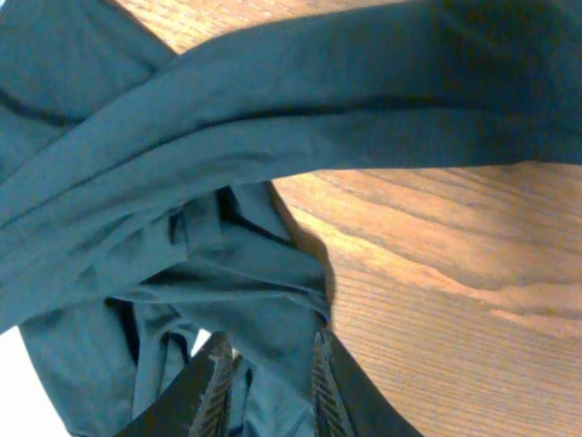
Tell me how far into the scene the spot at pixel (x=252, y=153) sits, measured from the camera. [centimeters] Reply in plain English.
The camera depth at the spot at pixel (x=252, y=153) is 25.7 cm.
What depth does the camera see the spot at pixel (x=3, y=35) at in centimeters? Reply in plain English.
From the viewpoint of this photo, the spot at pixel (x=3, y=35) is 23.5 cm away.
Please compute the straight-line distance between the spot at pixel (x=399, y=262) and the spot at pixel (x=13, y=262). [centimeters] Reply in plain English.
The spot at pixel (x=13, y=262) lies at a distance from the spot at pixel (x=399, y=262) of about 25.6 cm.
Find the depth of the spot at pixel (x=117, y=221). [centimeters] Reply in plain English.
The spot at pixel (x=117, y=221) lies at roughly 24.9 cm from the camera.
